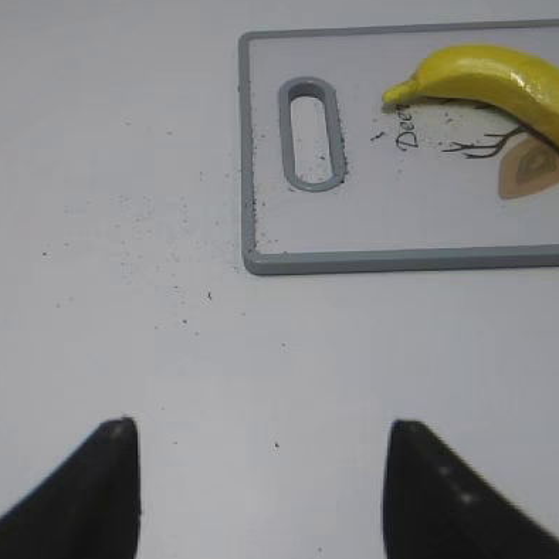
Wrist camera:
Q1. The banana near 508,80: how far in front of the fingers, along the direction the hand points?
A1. 36.7 centimeters more.

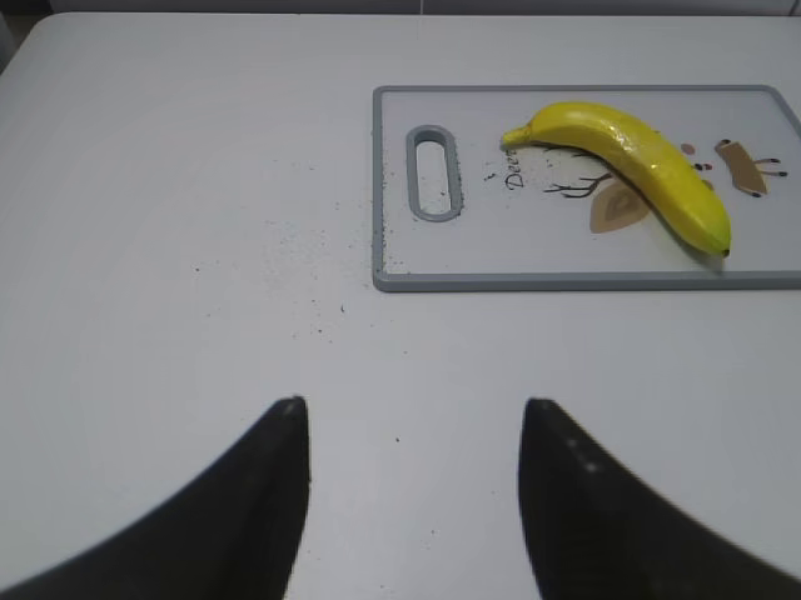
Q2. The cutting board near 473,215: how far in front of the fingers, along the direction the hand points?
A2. 34.5 centimeters more.

